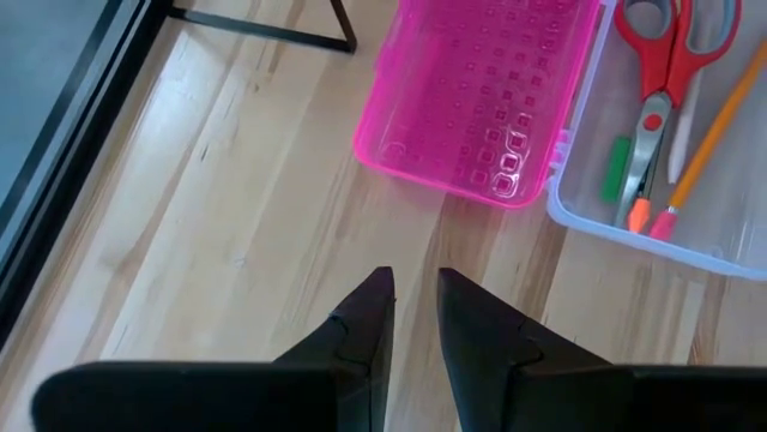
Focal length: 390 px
<question>If you scatter-plot the objects' pixel coordinates on matplotlib's default y-up axes without inverting them, which of the orange pencil at column 662, row 232 or the red-handled scissors at column 672, row 59 is plotted higher?</question>
<answer>The orange pencil.</answer>
<question>Which of right or left would make the claim 'the red-handled scissors at column 672, row 59 isn't on the gripper's ___' the truth, judging by the camera view?</question>
<answer>Left.</answer>
<question>To keep clear of the orange pencil at column 662, row 232, should the operator jog the gripper to the left or right, as seen in the camera image?</question>
<answer>Left.</answer>
<question>To centre the green eraser at column 621, row 144 in view, should the wrist camera pan left or right?</question>
<answer>Right.</answer>
